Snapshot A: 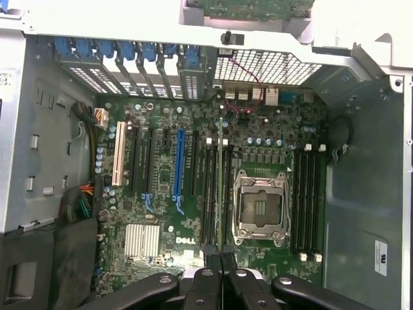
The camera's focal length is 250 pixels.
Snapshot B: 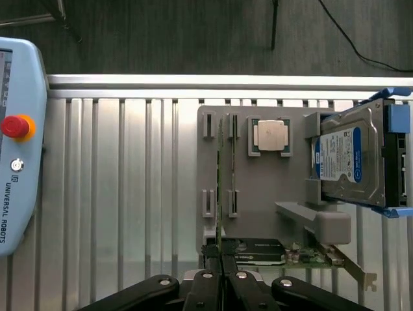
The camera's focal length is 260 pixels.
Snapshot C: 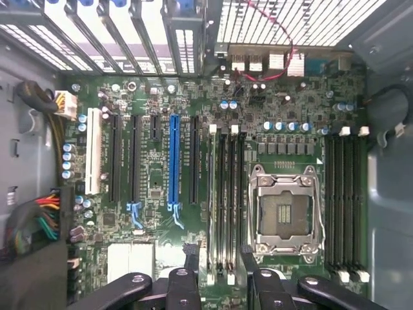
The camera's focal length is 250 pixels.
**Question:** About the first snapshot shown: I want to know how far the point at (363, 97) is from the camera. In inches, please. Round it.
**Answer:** 11

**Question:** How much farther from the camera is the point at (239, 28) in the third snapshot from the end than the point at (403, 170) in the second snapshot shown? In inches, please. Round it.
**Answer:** 6

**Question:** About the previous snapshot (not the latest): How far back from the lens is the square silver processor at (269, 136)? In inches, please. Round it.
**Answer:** 14

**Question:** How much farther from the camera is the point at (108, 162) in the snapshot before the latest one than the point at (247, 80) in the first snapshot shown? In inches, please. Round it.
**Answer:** 2

